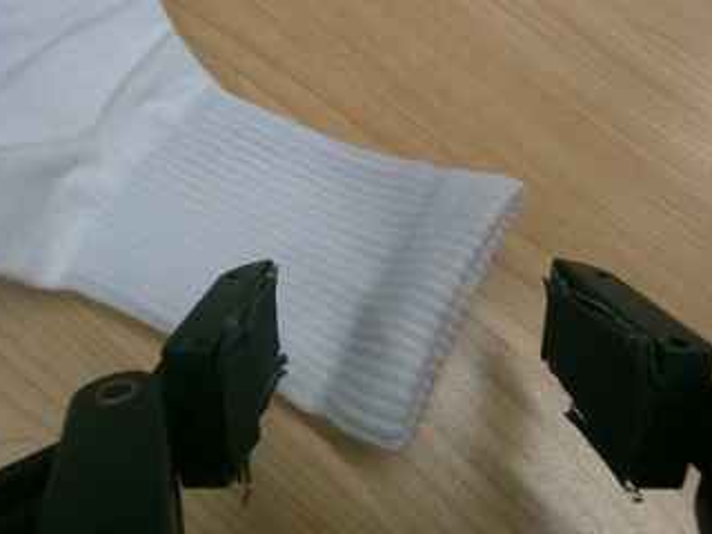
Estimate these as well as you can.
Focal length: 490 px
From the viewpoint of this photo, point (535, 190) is 14.5 cm away.
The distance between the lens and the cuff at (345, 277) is 12.8 cm.
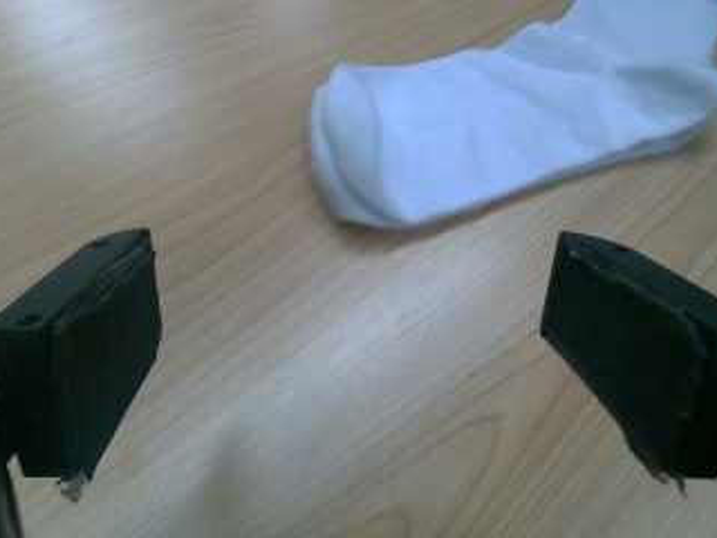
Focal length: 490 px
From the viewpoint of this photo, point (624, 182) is 21.1 cm away.
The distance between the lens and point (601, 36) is 25.0 cm.
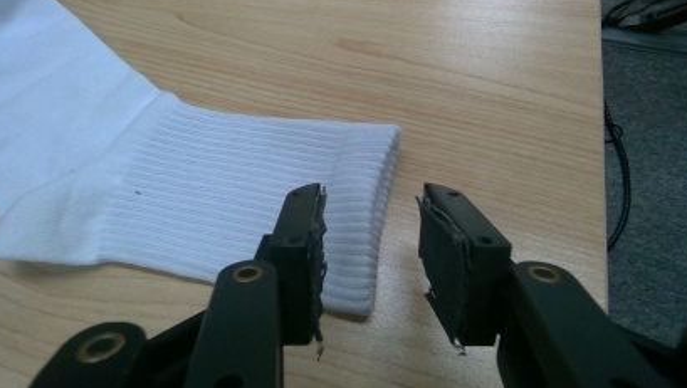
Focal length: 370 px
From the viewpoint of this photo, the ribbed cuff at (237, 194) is 14.4 cm away.
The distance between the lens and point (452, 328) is 8.0 cm.
